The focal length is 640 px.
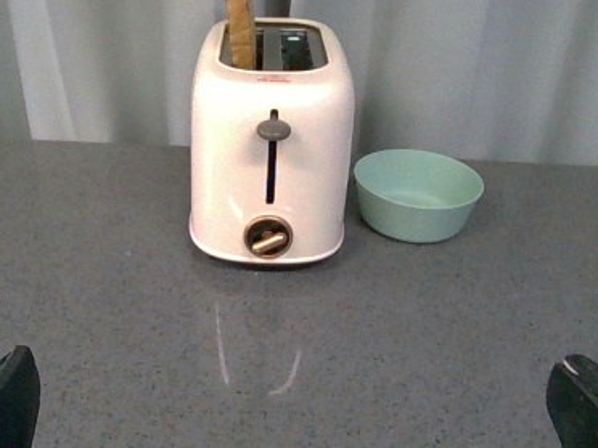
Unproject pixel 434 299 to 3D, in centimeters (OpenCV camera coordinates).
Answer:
(11.0, 6.2, 53.8)

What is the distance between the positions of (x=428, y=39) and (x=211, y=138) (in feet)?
1.093

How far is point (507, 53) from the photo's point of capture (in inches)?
28.83

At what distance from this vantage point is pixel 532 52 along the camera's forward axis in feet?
2.409

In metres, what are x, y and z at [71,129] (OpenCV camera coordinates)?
(-0.275, -0.115, 0.753)

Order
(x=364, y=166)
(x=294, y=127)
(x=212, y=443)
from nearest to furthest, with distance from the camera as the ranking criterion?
(x=212, y=443) < (x=294, y=127) < (x=364, y=166)

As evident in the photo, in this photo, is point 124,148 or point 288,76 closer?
point 288,76

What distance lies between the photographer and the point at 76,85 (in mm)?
718

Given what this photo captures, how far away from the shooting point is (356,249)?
598 mm

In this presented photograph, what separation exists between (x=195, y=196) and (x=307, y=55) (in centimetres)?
15.7

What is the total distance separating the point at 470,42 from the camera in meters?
0.707

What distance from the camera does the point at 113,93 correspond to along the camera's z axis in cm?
74.9

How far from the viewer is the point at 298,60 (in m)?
0.554

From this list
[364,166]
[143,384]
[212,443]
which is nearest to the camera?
[212,443]

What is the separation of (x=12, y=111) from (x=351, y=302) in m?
0.502

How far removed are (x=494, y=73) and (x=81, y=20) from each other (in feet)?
1.509

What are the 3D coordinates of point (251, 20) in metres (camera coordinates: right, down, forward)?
(-0.041, -0.171, 0.541)

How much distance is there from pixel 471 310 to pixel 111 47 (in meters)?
0.485

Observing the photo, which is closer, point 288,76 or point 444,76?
point 288,76

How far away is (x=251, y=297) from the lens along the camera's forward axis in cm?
52.1

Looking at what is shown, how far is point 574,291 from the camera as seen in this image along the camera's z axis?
56.7cm

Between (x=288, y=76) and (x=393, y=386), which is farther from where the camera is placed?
(x=288, y=76)

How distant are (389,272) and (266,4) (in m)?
0.322
